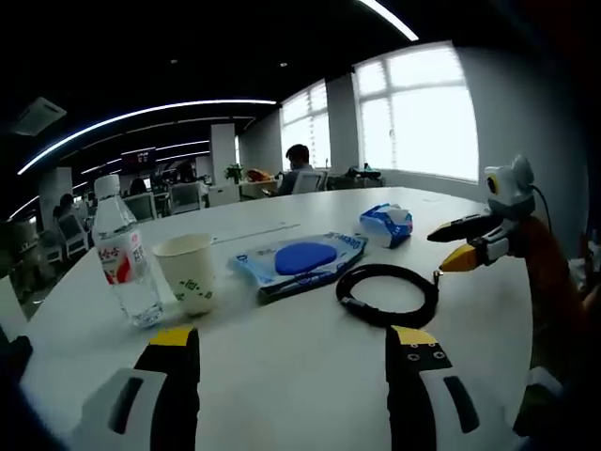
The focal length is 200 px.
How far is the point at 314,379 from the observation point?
0.13 metres

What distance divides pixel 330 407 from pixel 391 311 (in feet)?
0.44

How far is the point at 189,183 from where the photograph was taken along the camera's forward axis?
2458 millimetres

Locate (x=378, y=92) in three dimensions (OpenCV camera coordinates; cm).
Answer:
(116.9, -209.6, 214.0)

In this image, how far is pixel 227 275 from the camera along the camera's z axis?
302 millimetres

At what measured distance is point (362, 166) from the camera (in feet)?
9.26

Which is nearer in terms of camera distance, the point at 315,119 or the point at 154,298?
the point at 154,298

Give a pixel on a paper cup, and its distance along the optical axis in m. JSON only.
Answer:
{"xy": [188, 272], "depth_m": 0.181}

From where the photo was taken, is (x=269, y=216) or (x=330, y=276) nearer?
(x=330, y=276)

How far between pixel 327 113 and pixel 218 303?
387.1cm

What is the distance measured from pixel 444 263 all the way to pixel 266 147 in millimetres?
5982

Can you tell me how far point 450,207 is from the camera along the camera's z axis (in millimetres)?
796

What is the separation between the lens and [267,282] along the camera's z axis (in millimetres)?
243

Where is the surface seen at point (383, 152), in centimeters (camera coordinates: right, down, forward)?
(120.0, -118.9, 243.4)

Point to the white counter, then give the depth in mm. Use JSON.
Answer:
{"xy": [310, 377], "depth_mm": 133}

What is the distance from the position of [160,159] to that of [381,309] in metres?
6.65

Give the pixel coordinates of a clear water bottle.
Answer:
[122, 255]

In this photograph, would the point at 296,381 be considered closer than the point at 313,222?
Yes

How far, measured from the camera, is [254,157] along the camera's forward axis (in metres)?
5.78

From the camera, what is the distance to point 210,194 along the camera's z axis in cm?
296.9
